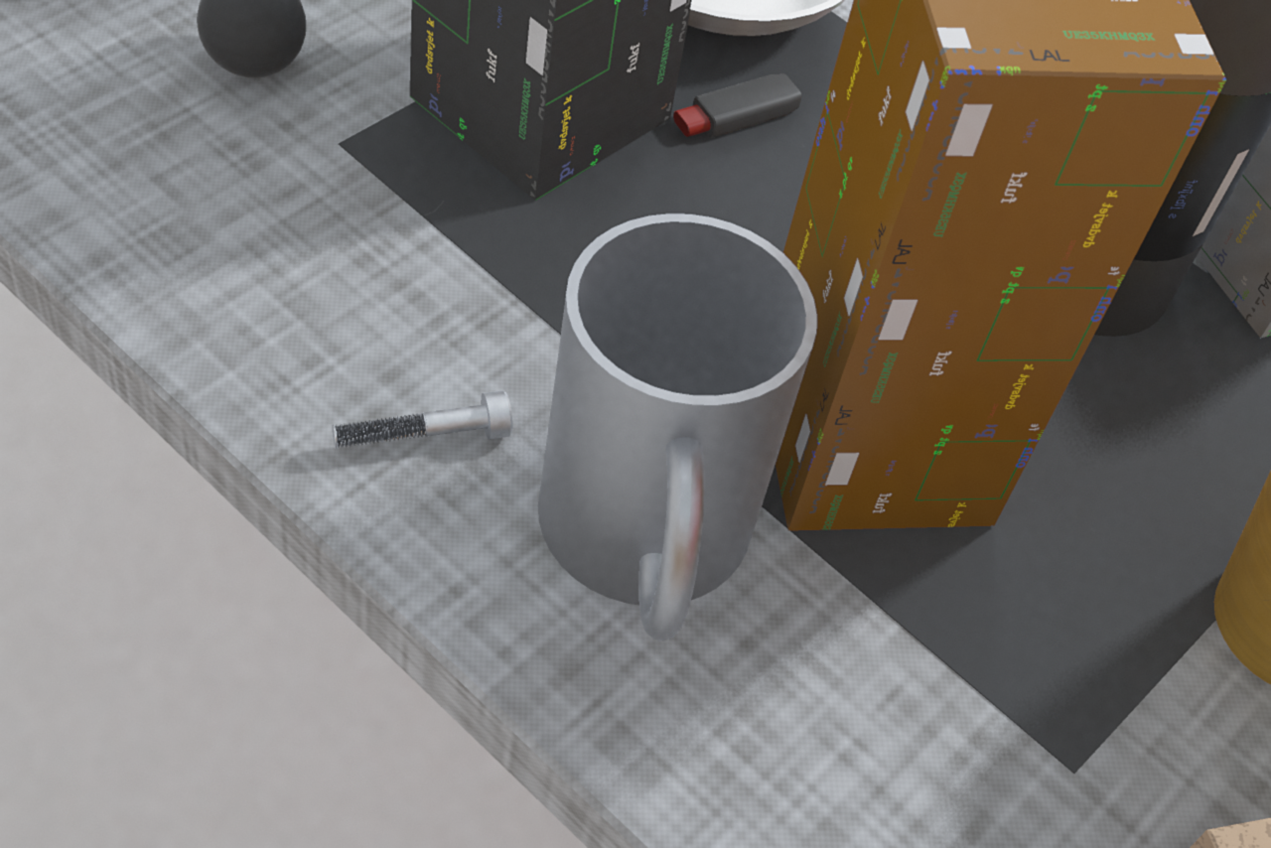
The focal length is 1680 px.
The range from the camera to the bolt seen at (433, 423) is 54 centimetres.
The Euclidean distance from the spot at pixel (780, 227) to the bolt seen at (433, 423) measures 16 centimetres.
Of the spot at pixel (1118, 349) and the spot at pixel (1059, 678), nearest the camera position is the spot at pixel (1059, 678).
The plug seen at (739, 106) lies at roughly 65 centimetres from the camera.
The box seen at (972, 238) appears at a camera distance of 44 centimetres.
